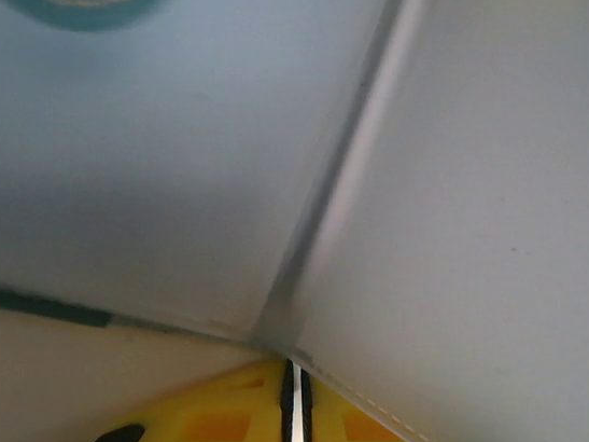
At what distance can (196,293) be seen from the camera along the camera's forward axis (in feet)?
0.281

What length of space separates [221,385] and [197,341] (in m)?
0.012

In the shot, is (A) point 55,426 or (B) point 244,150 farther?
(B) point 244,150

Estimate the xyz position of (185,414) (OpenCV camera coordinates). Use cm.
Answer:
(-1.8, 3.1, 6.9)

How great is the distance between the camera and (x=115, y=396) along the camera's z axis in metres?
0.073

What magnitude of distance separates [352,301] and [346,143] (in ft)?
0.119

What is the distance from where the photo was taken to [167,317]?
0.269ft

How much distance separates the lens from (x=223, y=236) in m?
0.089

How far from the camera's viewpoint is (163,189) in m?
0.078

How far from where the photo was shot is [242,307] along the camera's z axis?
3.67 inches

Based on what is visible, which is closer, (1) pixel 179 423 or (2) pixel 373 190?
(1) pixel 179 423

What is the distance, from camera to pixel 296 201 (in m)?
0.098

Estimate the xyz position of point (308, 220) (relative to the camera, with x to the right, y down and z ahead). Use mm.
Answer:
(3, 0, 100)

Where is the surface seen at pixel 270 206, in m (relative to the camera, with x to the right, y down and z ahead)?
(-0.005, -0.003, 0.095)

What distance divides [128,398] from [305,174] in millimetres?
58

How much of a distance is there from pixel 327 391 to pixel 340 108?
6.1 cm

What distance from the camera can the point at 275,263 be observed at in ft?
0.320

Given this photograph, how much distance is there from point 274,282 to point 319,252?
0.012 m

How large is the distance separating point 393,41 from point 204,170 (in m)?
0.054

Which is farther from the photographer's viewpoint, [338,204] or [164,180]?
[338,204]

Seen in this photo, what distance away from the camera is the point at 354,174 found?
3.94 inches
